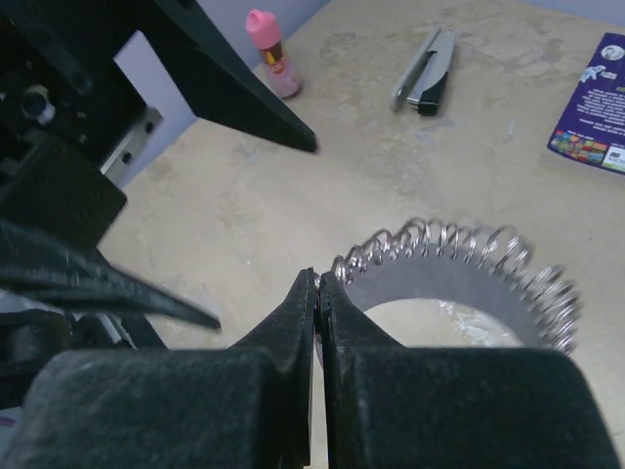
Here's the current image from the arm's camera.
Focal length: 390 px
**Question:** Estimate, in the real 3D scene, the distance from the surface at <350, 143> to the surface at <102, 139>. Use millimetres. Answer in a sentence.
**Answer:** The distance separating the surface at <350, 143> and the surface at <102, 139> is roughly 394 mm.

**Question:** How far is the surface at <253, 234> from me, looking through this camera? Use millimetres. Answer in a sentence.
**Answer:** Along the camera's viewing axis, the surface at <253, 234> is 509 mm out.

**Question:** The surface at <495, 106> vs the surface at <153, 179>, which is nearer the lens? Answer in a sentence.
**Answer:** Looking at the surface at <495, 106> and the surface at <153, 179>, the camera sits closer to the surface at <495, 106>.

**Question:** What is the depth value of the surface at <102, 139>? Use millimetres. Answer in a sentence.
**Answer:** The estimated depth of the surface at <102, 139> from the camera is 180 mm.

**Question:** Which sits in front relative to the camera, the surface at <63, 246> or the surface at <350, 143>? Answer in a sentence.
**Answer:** The nearer to the camera, of the surface at <63, 246> and the surface at <350, 143>, is the surface at <63, 246>.

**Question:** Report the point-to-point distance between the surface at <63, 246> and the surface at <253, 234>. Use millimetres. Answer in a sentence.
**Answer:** The real-world distance between the surface at <63, 246> and the surface at <253, 234> is approximately 382 mm.

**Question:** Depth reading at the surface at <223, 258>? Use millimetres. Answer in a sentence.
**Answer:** The camera sees the surface at <223, 258> at a depth of 505 mm.

